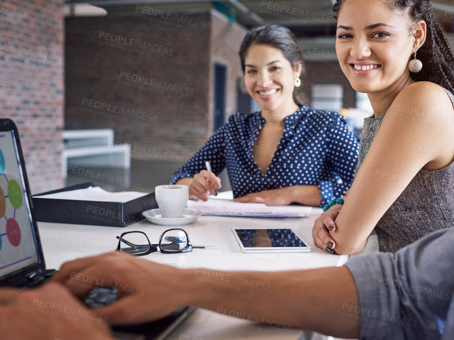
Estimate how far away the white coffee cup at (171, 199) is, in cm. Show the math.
Endpoints: (155, 198), (188, 198)
True size: about 10.4 cm
Size in the image = 188 - 155 = 33 px
Focal length: about 410 px
Depth = focal length * true size / size in the image = 410 * 10.4 / 33 = 129.2 cm
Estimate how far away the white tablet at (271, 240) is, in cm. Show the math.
Endpoints: (237, 242), (305, 242)
True size: about 17.9 cm
Size in the image = 305 - 237 = 68 px
Depth = focal length * true size / size in the image = 410 * 17.9 / 68 = 107.9 cm
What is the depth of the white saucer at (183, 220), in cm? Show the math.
Endpoints: (142, 215), (201, 214)
True size: about 18.5 cm
Size in the image = sqrt((201 - 142)^2 + (215 - 214)^2) = 59 px
Depth = focal length * true size / size in the image = 410 * 18.5 / 59 = 128.6 cm
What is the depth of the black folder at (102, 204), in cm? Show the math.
Endpoints: (32, 199), (158, 207)
True size: about 38.8 cm
Size in the image = sqrt((158 - 32)^2 + (207 - 199)^2) = 126 px
Depth = focal length * true size / size in the image = 410 * 38.8 / 126 = 126.3 cm
